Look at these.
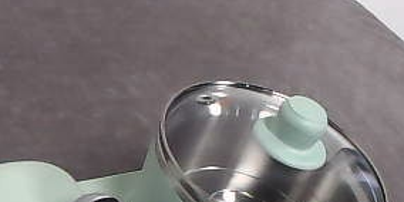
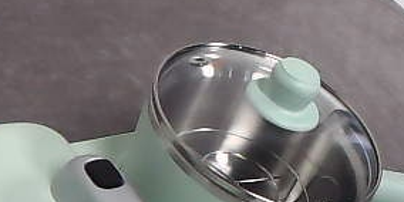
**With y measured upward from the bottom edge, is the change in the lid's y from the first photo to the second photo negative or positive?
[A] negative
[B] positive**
B

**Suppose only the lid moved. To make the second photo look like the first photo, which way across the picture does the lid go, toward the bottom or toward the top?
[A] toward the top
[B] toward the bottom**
B

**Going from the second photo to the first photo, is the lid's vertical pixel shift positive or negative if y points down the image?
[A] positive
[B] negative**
A

